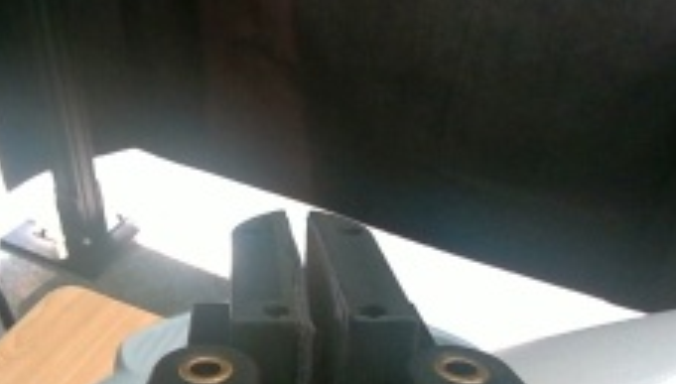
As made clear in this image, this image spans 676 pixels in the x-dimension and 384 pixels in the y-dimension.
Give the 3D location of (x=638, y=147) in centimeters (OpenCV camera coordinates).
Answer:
(47.2, -6.7, 112.8)

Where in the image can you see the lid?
[647, 343]

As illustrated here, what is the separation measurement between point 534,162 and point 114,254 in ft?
3.00

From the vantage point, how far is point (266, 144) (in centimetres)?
137.2

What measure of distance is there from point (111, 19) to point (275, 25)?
15.05 inches

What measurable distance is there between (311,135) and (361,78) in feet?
0.54

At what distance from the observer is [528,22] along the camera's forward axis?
3.577ft

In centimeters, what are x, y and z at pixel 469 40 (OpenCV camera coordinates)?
(20.7, -24.6, 113.0)

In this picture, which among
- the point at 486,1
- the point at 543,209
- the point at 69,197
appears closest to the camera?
the point at 486,1

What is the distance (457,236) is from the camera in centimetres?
130.8

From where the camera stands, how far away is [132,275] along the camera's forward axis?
1405 millimetres

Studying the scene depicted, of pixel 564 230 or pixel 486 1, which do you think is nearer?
pixel 486 1

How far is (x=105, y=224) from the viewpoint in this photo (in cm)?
148.4

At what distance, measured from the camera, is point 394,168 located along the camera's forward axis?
1.28m

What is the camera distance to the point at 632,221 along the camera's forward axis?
3.914 ft

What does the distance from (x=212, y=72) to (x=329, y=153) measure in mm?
296

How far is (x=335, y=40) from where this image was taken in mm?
1204

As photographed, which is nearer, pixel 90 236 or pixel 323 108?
pixel 323 108
